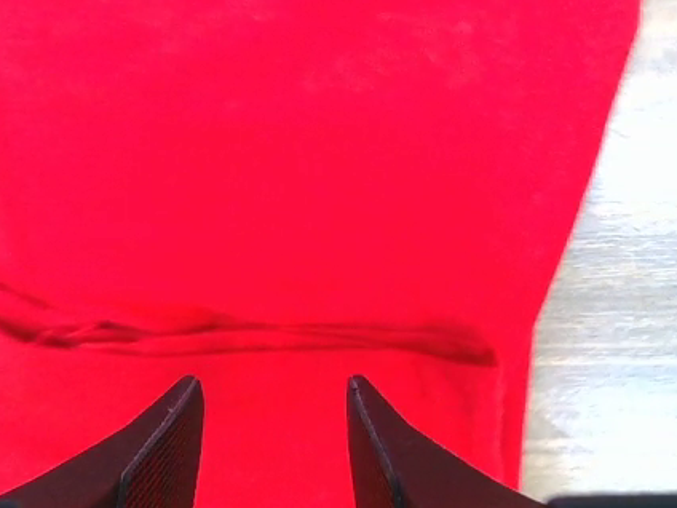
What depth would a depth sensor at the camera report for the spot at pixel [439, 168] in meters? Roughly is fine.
0.19
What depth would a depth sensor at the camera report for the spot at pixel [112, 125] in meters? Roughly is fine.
0.21
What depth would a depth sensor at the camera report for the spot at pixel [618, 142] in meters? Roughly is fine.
0.18
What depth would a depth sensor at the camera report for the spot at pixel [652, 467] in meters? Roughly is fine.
0.19
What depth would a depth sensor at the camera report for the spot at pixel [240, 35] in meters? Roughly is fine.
0.20
